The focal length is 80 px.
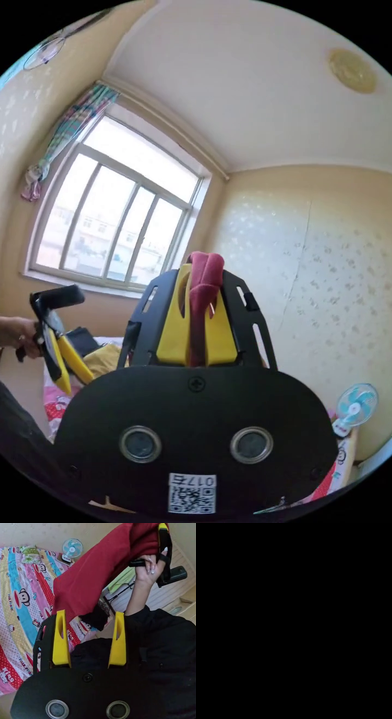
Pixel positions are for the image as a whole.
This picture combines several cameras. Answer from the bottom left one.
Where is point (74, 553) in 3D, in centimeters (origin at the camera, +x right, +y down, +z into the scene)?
(-36.9, -106.1, 102.1)

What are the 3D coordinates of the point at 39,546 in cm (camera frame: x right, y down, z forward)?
(-86.7, -109.1, 73.4)

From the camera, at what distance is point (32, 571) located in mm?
643

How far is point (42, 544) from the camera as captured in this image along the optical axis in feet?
2.388

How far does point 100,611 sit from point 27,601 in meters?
0.818

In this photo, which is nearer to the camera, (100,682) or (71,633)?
(100,682)

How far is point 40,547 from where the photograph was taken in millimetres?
755

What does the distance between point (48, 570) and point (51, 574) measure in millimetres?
82

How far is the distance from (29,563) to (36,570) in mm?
151

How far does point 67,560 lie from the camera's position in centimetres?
111.4

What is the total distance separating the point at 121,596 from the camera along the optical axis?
7.022ft

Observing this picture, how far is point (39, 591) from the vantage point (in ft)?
2.157

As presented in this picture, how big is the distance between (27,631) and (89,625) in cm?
63.3

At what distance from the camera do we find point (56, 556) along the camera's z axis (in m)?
0.998

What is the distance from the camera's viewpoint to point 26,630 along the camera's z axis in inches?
18.71

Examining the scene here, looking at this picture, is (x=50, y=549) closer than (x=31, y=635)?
No

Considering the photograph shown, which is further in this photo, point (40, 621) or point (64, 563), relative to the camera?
point (64, 563)
